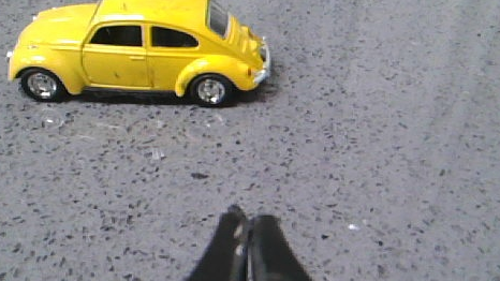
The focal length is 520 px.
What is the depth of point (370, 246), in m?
0.169
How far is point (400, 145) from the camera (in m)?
0.209
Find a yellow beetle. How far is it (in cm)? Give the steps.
Location: (153, 37)
Endpoints: (19, 39), (267, 46)
Apparent span = √((267 − 19)² + (46 − 39)²) = 248 px
Actual span ≈ 10.6 cm
Distance from the camera = focal length × actual span ÷ apparent span = 520 × 10.6 ÷ 248 = 22.2 cm
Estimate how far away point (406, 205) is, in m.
0.183
